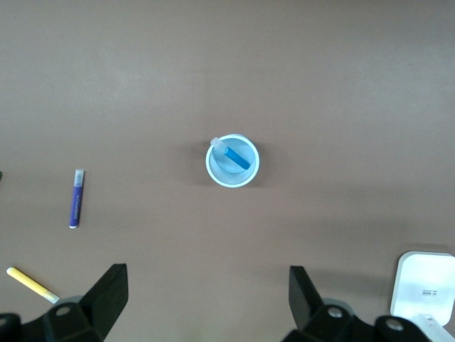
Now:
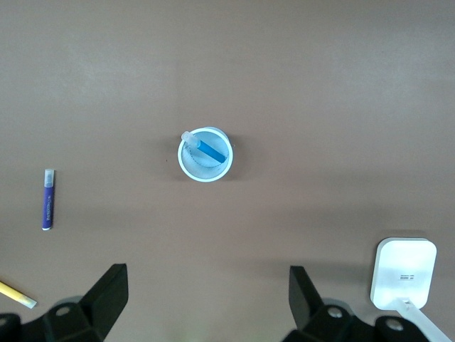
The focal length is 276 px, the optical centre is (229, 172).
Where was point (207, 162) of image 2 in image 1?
[232, 168]
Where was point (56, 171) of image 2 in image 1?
[86, 171]
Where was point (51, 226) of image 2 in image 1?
[78, 225]
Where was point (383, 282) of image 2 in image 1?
[404, 296]
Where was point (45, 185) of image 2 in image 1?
[75, 185]
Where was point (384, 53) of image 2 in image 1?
[411, 66]
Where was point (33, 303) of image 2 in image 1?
[56, 298]
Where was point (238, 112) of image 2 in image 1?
[264, 120]
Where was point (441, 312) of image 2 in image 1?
out of view
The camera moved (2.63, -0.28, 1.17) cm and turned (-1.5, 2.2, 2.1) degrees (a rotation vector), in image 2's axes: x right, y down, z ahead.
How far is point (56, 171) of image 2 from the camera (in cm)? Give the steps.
Match in image 1: (86, 171)
Lens distortion: small
Without the rotation = (86, 171) rotated by (1.5, -2.2, -2.1) degrees = (72, 169)
Disparity in x = 72 - 56 = 16 px
Pixels from centre = 72 - 229 = -157 px
Depth = (focal length * move right - pixels from centre * move ahead) / disparity = (276 * 2.63 - (-157) * 1.17) / 16 = (725.88 - (-183.69)) / 16 = 909.57 / 16 = 56.8 cm
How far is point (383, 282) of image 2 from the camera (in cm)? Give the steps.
Match in image 1: (404, 296)
Lens distortion: small
Without the rotation = (404, 296) rotated by (1.5, -2.2, -2.1) degrees = (392, 279)
Disparity in x = 392 - 383 = 9 px, too small to triangulate
Estimated depth: about 59.1 cm
